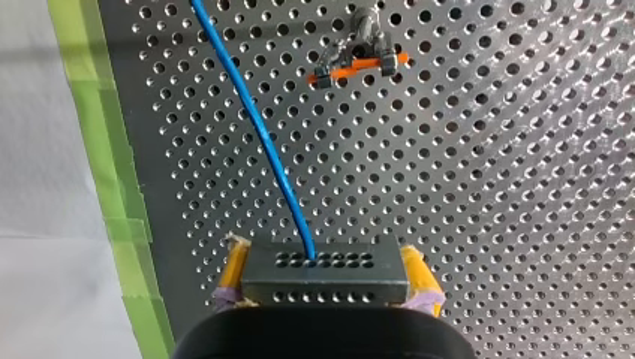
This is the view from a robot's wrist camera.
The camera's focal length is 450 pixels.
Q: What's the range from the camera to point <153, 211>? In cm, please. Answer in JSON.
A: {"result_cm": 41.0}
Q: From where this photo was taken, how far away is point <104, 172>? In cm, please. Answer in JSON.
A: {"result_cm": 39.8}
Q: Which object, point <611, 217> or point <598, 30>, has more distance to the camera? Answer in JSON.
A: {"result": "point <611, 217>"}
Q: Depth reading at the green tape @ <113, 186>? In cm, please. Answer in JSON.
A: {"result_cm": 40.3}
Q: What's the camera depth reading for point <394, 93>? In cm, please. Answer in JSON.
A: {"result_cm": 33.6}
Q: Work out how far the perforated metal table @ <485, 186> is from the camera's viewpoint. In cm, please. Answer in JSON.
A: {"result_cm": 36.2}
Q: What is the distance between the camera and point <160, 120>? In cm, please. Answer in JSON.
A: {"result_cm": 36.8}
